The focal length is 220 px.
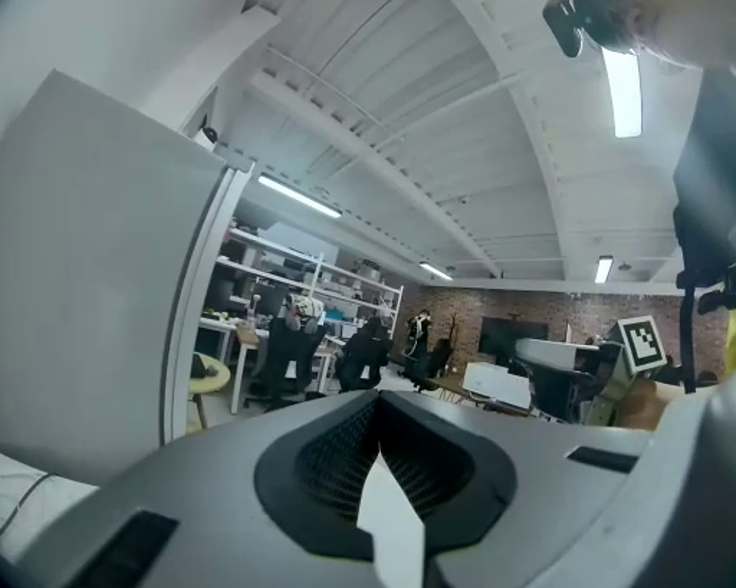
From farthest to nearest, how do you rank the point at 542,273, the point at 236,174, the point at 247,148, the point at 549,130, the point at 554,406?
the point at 542,273 → the point at 247,148 → the point at 549,130 → the point at 236,174 → the point at 554,406

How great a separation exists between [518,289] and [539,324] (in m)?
1.111

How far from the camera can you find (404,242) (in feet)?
14.678

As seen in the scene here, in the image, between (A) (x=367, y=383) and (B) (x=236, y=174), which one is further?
(A) (x=367, y=383)

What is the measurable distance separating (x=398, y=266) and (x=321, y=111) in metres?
3.558

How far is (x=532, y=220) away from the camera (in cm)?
237.1

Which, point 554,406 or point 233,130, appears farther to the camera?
point 233,130

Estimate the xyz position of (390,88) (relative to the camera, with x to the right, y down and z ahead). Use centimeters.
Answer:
(15.2, -158.9, 126.8)

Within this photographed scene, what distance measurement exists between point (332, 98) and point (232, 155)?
1863mm

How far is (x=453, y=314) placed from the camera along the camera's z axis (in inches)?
194.62

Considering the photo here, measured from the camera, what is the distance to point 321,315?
1.928 meters

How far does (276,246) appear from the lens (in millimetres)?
2835

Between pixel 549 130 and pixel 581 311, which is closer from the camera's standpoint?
pixel 549 130

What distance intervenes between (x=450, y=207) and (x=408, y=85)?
179.4cm

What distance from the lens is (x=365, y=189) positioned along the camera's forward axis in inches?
111.47

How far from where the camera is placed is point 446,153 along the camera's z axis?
5.912 feet

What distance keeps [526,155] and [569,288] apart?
340.0cm

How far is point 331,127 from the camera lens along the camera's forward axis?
168.3cm

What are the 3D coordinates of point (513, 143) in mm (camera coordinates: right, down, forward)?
(1262, -1306, 1401)

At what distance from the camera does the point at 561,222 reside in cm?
190.4

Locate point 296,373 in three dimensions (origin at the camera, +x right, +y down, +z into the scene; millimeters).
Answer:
(-647, 721, 1892)

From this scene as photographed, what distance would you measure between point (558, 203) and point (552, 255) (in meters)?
1.919

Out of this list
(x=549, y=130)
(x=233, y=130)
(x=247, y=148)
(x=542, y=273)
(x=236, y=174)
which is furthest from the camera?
(x=542, y=273)
